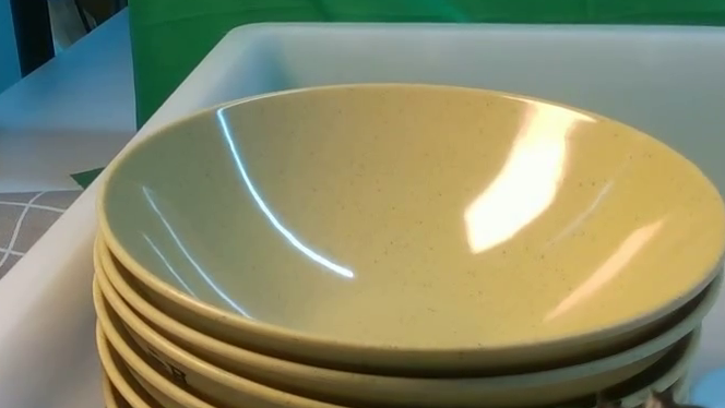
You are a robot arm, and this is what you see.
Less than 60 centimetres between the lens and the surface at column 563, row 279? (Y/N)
Y.

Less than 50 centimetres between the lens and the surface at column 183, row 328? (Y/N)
Y.

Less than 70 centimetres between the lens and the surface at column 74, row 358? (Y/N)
Y.

